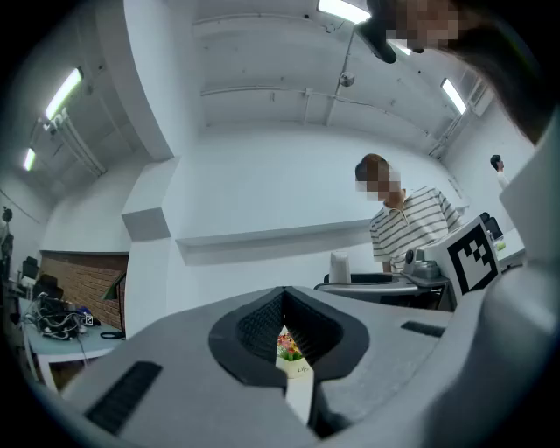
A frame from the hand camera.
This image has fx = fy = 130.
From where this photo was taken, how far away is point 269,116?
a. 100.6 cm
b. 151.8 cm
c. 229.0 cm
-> b
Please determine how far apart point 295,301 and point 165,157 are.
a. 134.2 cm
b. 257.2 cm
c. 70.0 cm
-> a
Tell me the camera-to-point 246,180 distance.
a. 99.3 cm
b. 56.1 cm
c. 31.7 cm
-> a
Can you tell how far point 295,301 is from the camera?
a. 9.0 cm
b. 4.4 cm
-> a
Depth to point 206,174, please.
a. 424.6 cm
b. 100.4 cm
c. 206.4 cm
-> b
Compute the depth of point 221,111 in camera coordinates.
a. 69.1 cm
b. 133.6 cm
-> b
